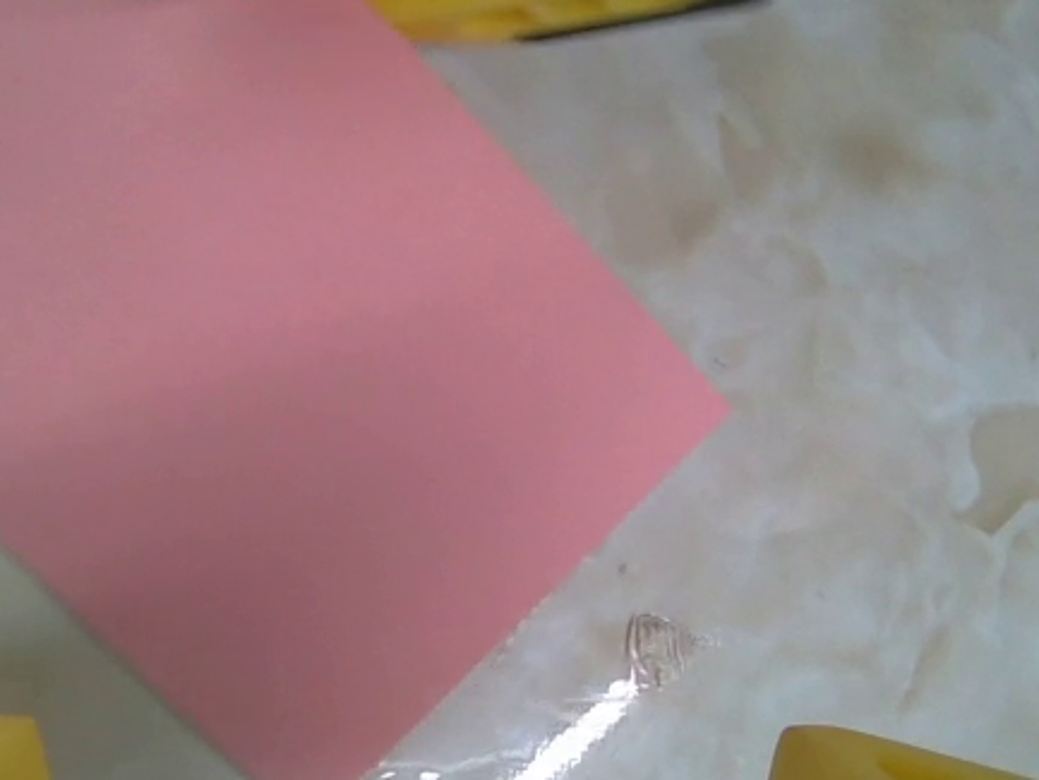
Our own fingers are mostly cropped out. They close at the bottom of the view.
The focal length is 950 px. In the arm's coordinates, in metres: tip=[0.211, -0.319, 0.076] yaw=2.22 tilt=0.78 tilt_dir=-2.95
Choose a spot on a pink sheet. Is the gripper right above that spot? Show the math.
Pink sheet: at (185, 277)
Spot straight below the gripper: (250, 721)
Offset right in the picture ≈ -0.017 m
Offset up in the picture ≈ 0.067 m
Picture right, in the arm's axes = (cos(yaw), sin(yaw)) = (cos(2.22), sin(2.22)) = (-0.605, 0.797)
Picture up, in the arm's axes = (-sin(yaw), cos(yaw)) = (-0.797, -0.605)
Move = offset right × picture right + offset up × picture up = -0.017 × (-0.605, 0.797) + 0.067 × (-0.797, -0.605) = (-0.043, -0.054) m
Goal = tip + move = (0.211, -0.319) + (-0.043, -0.054) = (0.168, -0.373) m
Distance to move = √((-0.043)² + (-0.054)²) = 0.069 m
Lined up (within 0.02 m)? 0.069 ≥ 0.02, so no
